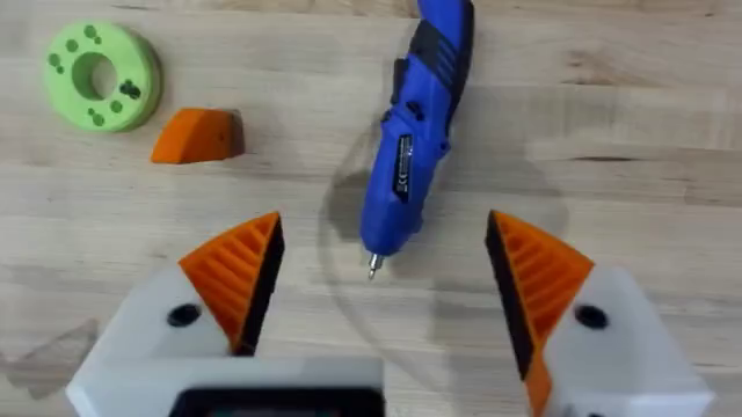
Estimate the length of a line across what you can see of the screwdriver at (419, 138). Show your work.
Actual span ~ 5.2 cm
Opposite edges: (380, 129), (448, 145)
Apparent span = sqrt((448 - 380)**2 + (145 - 129)**2) = 70 px
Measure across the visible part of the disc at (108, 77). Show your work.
Actual span ~ 9.2 cm
Opposite edges: (43, 77), (161, 77)
Apparent span = 161 - 43 = 118 px
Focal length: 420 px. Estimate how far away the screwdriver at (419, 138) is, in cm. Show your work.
Depth = focal length * actual span / apparent span = 420 * 5.2 / 70 = 31.2 cm
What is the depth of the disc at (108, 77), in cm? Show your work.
Depth = focal length * actual span / apparent span = 420 * 9.2 / 118 = 32.7 cm
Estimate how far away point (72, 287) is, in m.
0.388
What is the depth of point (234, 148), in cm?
36.0
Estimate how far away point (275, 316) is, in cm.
38.0
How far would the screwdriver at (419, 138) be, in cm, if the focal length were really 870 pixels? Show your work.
Depth = focal length * actual span / apparent span = 870 * 5.2 / 70 = 64.6 cm
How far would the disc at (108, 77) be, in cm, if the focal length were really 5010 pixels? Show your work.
Depth = focal length * actual span / apparent span = 5010 * 9.2 / 118 = 390.6 cm
